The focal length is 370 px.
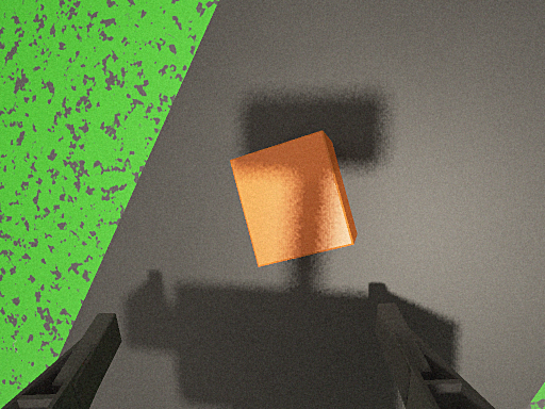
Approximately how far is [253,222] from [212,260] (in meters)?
0.055

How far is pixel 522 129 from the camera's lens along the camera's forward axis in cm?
15.5

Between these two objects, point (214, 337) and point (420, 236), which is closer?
point (420, 236)

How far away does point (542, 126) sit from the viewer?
0.503ft

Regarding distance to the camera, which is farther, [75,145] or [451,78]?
[75,145]

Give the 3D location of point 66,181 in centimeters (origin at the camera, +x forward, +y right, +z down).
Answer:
(21.6, -11.9, -1.3)

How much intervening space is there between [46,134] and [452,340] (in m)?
0.241

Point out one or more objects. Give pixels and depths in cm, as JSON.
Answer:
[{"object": "block", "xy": [294, 199], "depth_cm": 14.4}]

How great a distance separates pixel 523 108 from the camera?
155 mm

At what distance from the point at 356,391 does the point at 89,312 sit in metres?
0.151

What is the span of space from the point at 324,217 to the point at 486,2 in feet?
0.378

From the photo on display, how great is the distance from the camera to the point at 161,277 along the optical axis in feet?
0.660

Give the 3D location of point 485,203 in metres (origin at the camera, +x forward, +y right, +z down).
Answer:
(0.160, 0.091, 0.000)

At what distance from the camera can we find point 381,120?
16.9 cm

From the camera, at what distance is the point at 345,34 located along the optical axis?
17.2 centimetres

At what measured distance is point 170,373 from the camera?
7.95 inches

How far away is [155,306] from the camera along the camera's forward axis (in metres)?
0.203

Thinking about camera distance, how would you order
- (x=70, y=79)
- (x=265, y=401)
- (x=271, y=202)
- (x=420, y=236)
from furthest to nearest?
(x=70, y=79) > (x=265, y=401) > (x=420, y=236) > (x=271, y=202)
